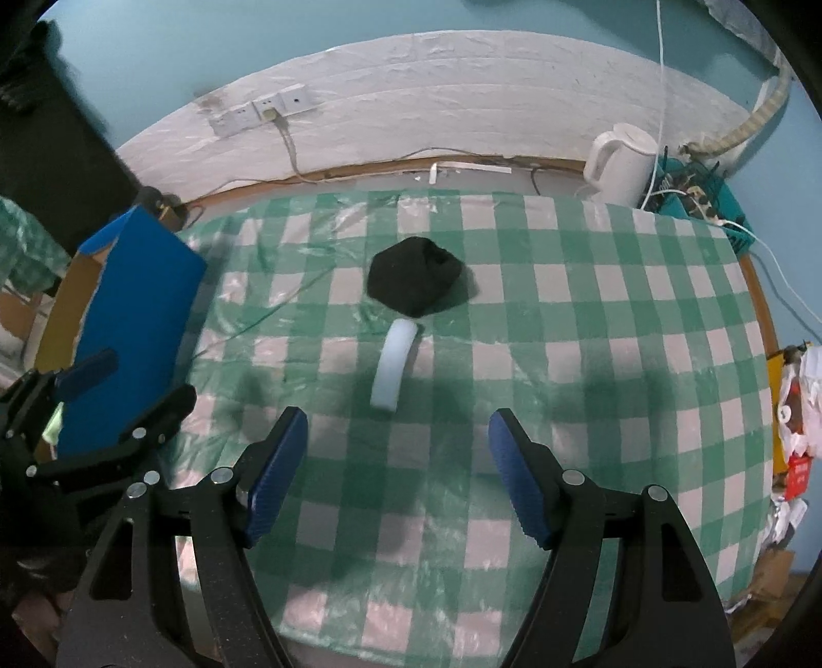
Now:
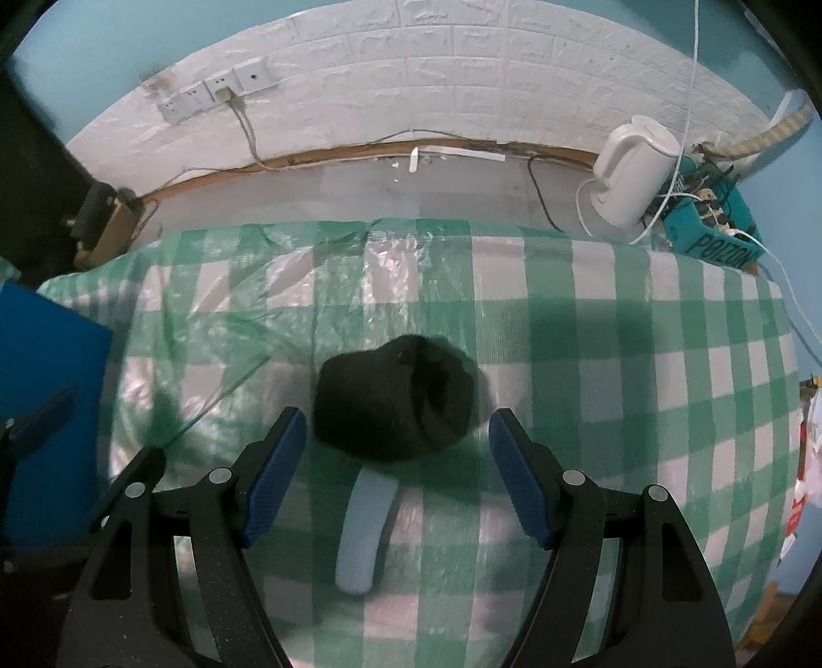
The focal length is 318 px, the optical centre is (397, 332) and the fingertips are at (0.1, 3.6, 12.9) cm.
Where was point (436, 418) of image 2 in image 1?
[439, 269]
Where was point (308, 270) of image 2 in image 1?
[363, 216]
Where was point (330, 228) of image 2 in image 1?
[377, 194]
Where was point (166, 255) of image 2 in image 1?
[257, 213]
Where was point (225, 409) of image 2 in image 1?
[303, 297]
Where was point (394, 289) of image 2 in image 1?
[417, 225]
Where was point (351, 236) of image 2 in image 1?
[390, 197]
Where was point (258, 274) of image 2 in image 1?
[330, 220]
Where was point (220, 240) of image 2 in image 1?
[302, 202]
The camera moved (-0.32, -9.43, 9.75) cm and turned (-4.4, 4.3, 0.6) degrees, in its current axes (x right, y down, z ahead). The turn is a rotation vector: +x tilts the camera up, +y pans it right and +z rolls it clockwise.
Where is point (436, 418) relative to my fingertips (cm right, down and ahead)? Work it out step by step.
In image 1: (439, 269)
Lens distortion: small
Without the rotation = (439, 269) rotated by (4.4, -4.3, -0.6) degrees = (415, 243)
Shift in y = 243 - 418 = -175 px
Pixels from centre = 243 - 332 = -89 px
Depth = (focal length · move down - pixels from centre · move ahead) / shift = (318 · (-9.43) - (-89) · 9.75) / (-175) = (-2998.74 - (-867.75)) / (-175) = -2130.99 / (-175) = 12.2 cm
Right of the camera = (x - centre x) · depth / focal length = (436 - 397) · 12.2 / 318 = 1.5 cm
Down from the camera = (y - centre y) · depth / focal length = (418 - 332) · 12.2 / 318 = 3.3 cm
From the fingertips = (right, down, depth) - fingertips = (1.5, 3.3, 12.2) - (0.1, 3.6, 12.9) = (1.4, -0.3, -0.7) cm
Would closing now pinch that exact spot? yes
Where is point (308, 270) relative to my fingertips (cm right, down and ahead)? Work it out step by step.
In image 1: (363, 216)
Lens distortion: too large to triangulate
Estimated depth ≈ 17.3 cm
Right of the camera ≈ -5.1 cm
Down from the camera ≈ -3.6 cm
From the fingertips = (right, down, depth) - fingertips = (-5.1, -3.6, 17.3) - (0.1, 3.6, 12.9) = (-5.2, -7.2, 4.4) cm
Would closing now pinch that exact spot? no
